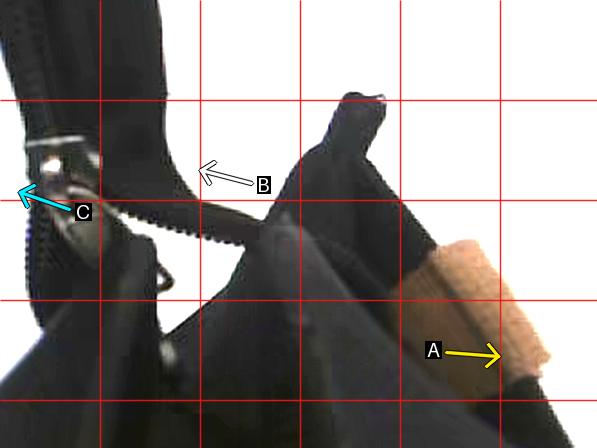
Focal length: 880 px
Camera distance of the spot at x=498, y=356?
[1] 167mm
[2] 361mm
[1]
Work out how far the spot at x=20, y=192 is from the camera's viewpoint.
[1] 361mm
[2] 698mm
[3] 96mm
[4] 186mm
[1]
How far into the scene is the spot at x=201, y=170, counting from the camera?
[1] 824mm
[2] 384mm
[2]
